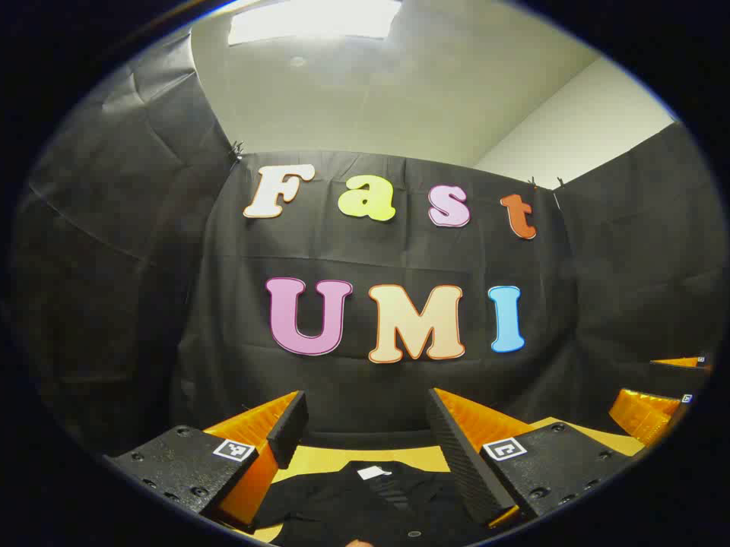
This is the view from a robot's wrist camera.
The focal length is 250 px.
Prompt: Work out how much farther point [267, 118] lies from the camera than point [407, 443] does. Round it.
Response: about 44 inches

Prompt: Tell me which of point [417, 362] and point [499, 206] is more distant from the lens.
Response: point [499, 206]

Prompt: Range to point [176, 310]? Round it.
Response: about 26 inches

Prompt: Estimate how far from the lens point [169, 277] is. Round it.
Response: about 25 inches

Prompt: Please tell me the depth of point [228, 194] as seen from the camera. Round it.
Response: about 36 inches

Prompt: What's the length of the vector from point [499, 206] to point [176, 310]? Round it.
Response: about 54 inches

